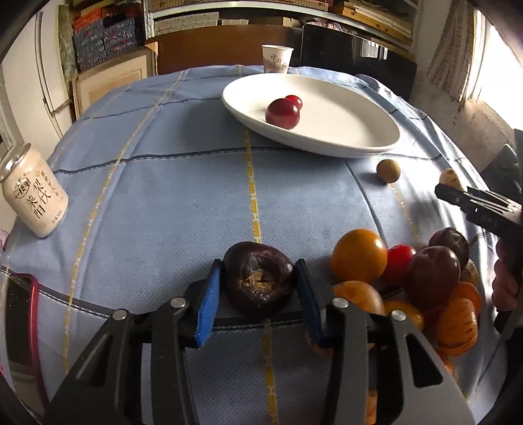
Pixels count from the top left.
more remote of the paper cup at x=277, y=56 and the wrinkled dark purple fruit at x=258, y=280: paper cup
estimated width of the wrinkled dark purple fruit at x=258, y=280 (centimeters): 4
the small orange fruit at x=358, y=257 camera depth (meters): 0.11
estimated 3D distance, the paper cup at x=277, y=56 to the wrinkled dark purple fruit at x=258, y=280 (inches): 18
